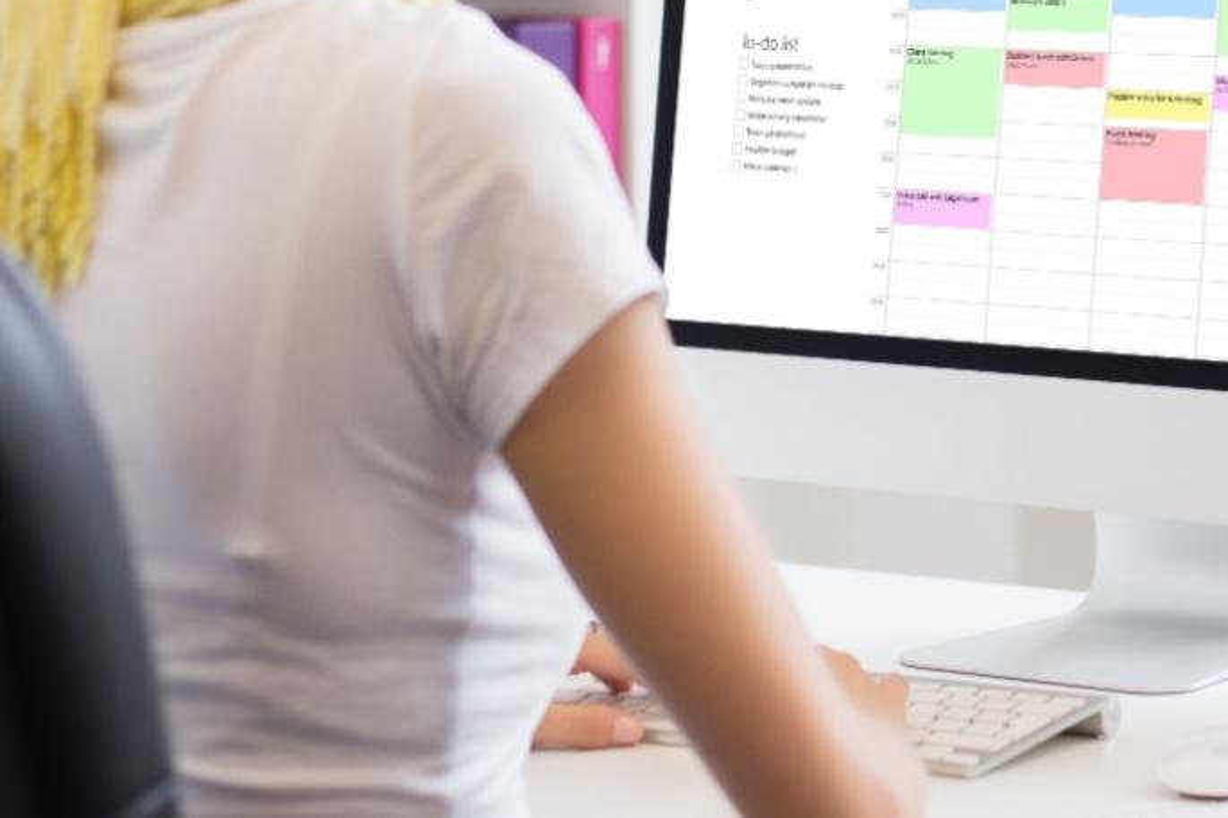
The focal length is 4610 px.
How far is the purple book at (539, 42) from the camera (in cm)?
337.0
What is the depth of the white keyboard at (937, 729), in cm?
252.4
